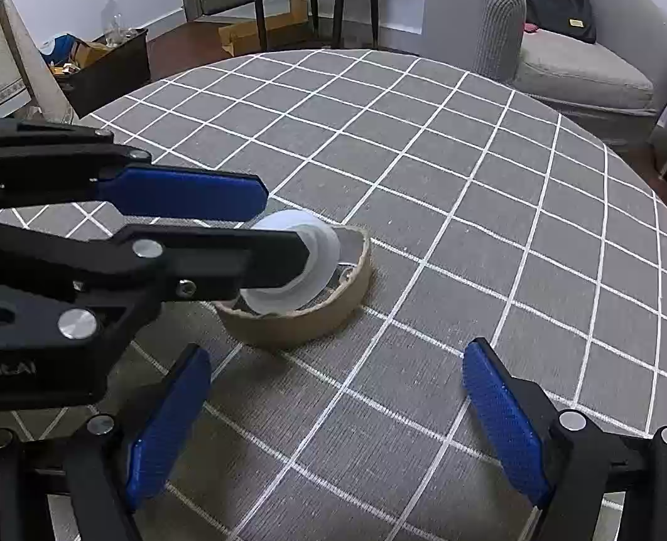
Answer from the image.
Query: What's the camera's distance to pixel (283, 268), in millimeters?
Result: 116
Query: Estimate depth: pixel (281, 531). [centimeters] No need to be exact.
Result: 10
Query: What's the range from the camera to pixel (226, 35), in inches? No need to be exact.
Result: 59
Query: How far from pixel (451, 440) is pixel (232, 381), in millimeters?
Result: 80
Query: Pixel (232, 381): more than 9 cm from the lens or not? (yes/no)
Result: yes
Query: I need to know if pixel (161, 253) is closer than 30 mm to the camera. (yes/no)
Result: no
